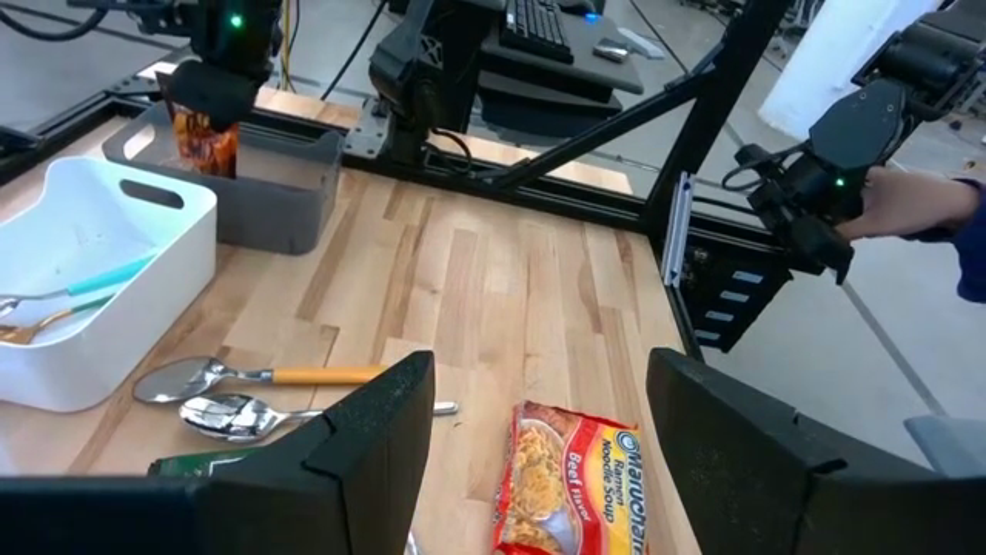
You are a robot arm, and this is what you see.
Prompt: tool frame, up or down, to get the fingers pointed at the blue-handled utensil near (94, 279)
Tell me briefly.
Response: Go down.

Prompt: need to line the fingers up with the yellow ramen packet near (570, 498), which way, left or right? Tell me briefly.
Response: Easy: right.

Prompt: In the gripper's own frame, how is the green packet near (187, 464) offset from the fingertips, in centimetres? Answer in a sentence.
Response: The gripper should go 21 cm to the left, 16 cm down and 16 cm forward.

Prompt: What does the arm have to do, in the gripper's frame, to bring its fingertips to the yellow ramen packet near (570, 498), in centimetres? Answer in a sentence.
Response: You'd move 4 cm to the right, 20 cm down and 18 cm forward.

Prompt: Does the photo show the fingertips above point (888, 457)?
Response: Yes.

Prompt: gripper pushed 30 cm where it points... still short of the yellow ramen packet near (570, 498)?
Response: no

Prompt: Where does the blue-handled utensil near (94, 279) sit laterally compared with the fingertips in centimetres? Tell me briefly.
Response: Probably 34 cm to the left.

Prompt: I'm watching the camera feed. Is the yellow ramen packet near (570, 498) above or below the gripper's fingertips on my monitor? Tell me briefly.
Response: The yellow ramen packet near (570, 498) appears below the gripper's fingertips in the camera image.

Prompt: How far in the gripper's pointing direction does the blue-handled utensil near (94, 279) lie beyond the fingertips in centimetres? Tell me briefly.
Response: Around 28 cm forward.

